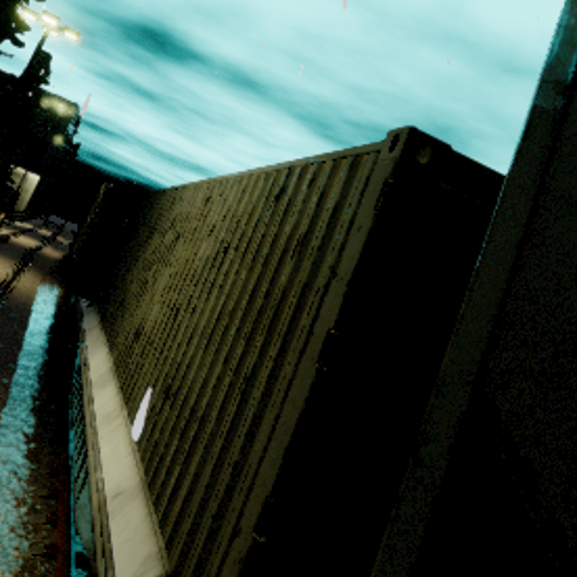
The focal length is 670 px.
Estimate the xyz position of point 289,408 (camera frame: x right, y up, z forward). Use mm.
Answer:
(0, -487, 3051)

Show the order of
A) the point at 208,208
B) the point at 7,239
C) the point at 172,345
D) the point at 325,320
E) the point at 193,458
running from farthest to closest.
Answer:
the point at 7,239, the point at 208,208, the point at 172,345, the point at 193,458, the point at 325,320

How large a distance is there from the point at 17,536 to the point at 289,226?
5167mm

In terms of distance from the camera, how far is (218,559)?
10.9 feet

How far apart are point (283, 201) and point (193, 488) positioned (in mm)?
1832

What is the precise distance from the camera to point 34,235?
5806cm

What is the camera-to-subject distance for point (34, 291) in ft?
82.9

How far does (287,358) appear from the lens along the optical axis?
3497 mm

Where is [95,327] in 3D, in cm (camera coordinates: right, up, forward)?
(-313, -54, 1107)

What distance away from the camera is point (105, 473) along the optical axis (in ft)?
17.7

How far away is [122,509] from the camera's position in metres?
4.71

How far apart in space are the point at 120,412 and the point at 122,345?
1945 mm

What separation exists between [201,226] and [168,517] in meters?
3.11

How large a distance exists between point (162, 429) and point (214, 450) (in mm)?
1228

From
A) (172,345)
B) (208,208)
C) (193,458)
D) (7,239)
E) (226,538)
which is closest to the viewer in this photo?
(226,538)

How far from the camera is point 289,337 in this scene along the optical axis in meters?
3.53

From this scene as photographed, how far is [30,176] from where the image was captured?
70770 mm

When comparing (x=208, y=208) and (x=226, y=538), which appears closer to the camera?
(x=226, y=538)

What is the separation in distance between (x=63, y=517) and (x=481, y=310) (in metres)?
7.41

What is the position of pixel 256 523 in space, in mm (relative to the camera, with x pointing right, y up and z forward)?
(-136, -914, 2960)

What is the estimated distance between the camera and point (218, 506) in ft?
11.6

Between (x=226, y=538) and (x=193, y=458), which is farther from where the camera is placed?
(x=193, y=458)

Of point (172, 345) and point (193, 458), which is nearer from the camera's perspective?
point (193, 458)
